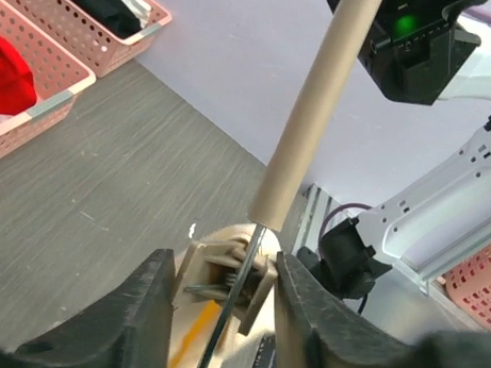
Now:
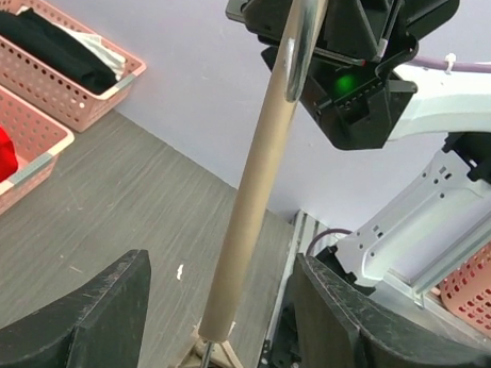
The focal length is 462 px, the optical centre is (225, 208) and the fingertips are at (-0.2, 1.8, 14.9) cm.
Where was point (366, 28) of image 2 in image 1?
out of view
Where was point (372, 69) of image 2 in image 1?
[439, 9]
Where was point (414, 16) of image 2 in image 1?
out of view
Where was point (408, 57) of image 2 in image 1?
[480, 1]
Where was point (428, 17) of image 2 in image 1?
out of view
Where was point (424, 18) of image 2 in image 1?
out of view
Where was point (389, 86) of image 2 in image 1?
[454, 32]
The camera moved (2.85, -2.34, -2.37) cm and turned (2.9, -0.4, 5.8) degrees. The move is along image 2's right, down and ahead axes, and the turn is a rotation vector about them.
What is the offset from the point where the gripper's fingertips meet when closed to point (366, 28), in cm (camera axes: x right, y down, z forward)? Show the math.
Match in image 1: out of view, so can't triangulate
Depth: about 21.2 cm
Right of the camera = (x - centre x) * depth / focal length = (366 - 225) * 21.2 / 462 = 6.5 cm
Down from the camera = (y - centre y) * depth / focal length = (28 - 208) * 21.2 / 462 = -8.3 cm
Offset = (right, down, depth) - fingertips = (6.5, -8.3, 21.2) - (-0.2, 1.8, 14.9) = (6.7, -10.1, 6.3) cm
Between the fingers? no
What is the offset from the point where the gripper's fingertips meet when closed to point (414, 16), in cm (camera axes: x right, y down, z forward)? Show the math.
Match in image 1: out of view, so can't triangulate
Depth: about 30.5 cm
Right of the camera: about 12.6 cm
Down from the camera: about -12.8 cm
Offset = (right, down, depth) - fingertips = (12.6, -12.8, 30.5) - (-0.2, 1.8, 14.9) = (12.8, -14.6, 15.6) cm
Between the fingers? no
